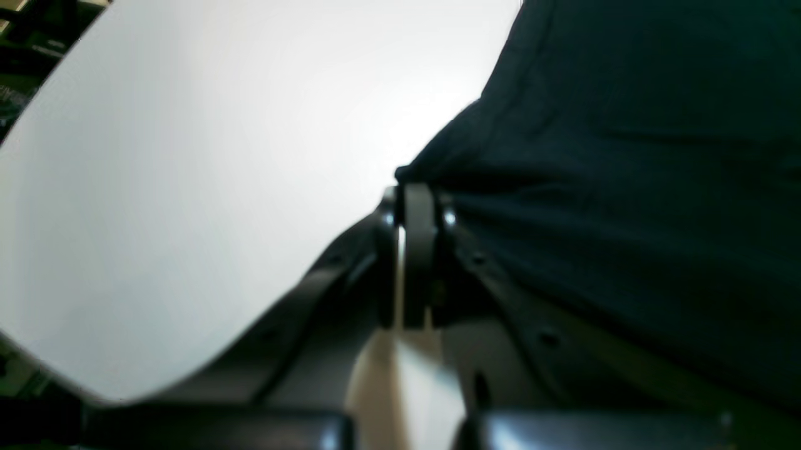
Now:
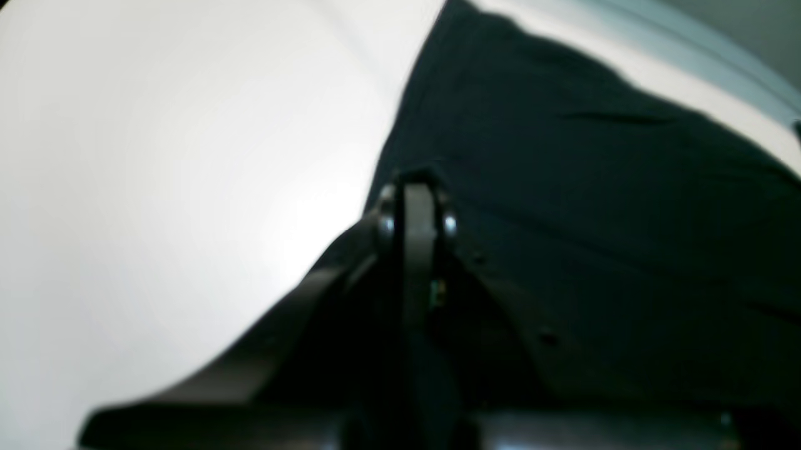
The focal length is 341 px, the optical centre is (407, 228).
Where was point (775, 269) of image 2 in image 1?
out of view
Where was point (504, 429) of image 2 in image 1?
on the gripper
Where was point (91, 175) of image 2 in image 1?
out of view
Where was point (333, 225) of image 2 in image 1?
out of view
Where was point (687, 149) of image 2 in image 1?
out of view
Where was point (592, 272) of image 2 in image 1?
out of view
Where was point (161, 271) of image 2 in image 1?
out of view
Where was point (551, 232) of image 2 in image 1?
out of view
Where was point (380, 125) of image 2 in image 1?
out of view
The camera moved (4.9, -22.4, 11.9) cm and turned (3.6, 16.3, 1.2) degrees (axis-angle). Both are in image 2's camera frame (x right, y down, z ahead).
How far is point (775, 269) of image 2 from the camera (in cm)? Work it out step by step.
Same point in image 1: out of view, so can't triangulate
Estimated depth ≈ 26.3 cm
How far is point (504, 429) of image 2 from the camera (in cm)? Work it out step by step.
Same point in image 1: it moves with the camera, so can't triangulate
Estimated depth ≈ 3.7 cm
